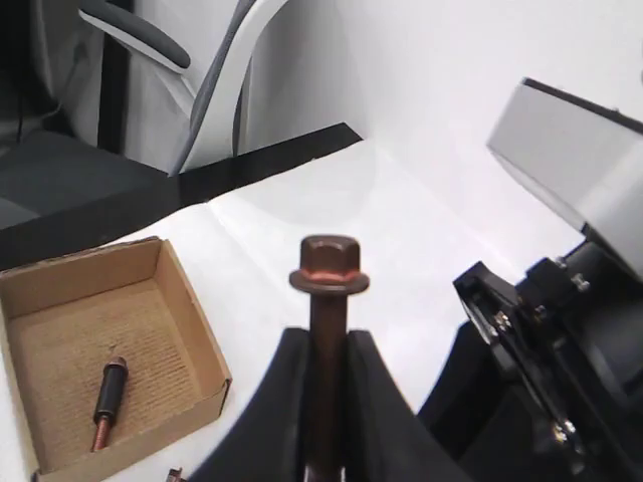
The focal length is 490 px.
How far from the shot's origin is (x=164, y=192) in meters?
0.506

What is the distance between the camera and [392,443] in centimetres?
7.8

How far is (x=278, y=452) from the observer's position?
7.5 centimetres

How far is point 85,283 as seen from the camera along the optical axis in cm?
40.1

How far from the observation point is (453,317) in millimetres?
494

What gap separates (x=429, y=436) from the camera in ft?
0.268

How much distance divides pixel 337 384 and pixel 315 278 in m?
0.022

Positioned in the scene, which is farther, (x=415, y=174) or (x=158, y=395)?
(x=415, y=174)

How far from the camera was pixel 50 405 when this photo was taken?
33.2 centimetres

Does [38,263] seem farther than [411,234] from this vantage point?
No

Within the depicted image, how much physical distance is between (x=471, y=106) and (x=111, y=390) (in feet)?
1.501

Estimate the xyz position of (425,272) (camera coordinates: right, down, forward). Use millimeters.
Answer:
(111, 57, 533)

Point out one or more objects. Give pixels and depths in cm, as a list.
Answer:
- copper bolt [329, 285]: 10.1 cm
- box [196, 336]: 38.0 cm

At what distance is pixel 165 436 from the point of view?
330mm

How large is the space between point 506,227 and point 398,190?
138 mm

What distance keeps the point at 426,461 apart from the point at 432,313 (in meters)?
0.429

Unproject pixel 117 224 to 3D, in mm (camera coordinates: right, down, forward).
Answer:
(-187, 4, 456)
